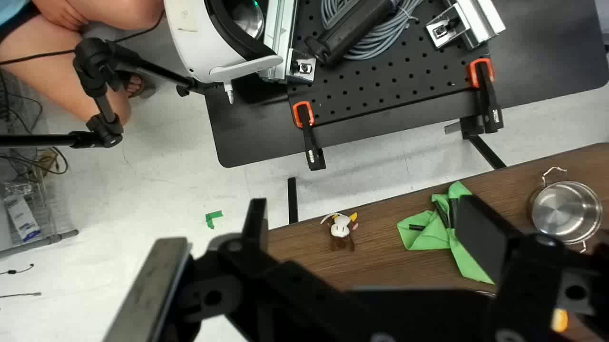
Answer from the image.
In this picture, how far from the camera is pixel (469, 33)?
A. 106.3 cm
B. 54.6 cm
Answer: B.
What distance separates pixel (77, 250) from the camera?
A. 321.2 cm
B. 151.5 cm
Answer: B.
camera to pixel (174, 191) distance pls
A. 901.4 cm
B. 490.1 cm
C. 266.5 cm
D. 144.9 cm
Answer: D.
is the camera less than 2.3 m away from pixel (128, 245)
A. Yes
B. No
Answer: A.
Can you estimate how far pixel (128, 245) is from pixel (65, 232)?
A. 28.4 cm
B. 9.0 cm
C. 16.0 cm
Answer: A.
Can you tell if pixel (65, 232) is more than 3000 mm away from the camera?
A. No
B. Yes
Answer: A.
